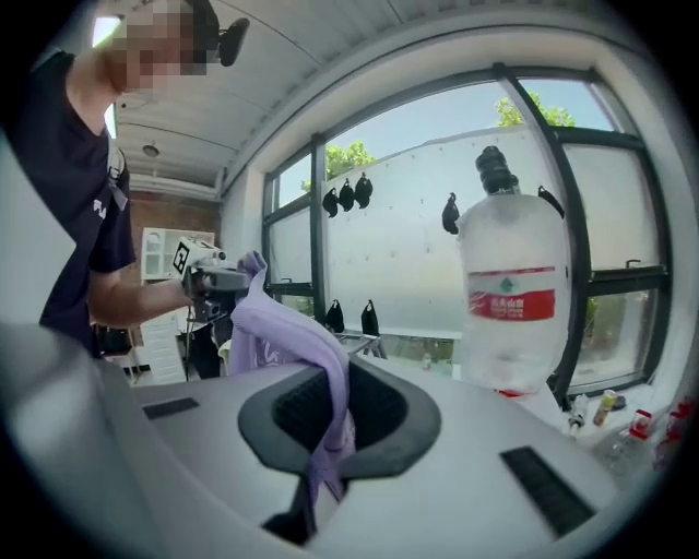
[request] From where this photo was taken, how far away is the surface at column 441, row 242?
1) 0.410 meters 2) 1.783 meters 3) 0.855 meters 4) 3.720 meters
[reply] 3) 0.855 meters
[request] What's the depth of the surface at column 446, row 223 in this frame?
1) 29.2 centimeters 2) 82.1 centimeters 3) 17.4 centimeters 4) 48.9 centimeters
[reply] 2) 82.1 centimeters
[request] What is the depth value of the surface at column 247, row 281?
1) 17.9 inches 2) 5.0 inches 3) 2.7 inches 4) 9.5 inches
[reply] 4) 9.5 inches
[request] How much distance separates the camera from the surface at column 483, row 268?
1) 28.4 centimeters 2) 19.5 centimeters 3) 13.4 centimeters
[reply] 1) 28.4 centimeters
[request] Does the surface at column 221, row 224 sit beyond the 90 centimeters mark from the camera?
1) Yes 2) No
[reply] 1) Yes
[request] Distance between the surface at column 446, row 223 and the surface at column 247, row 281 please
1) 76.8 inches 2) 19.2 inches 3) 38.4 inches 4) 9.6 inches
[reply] 3) 38.4 inches
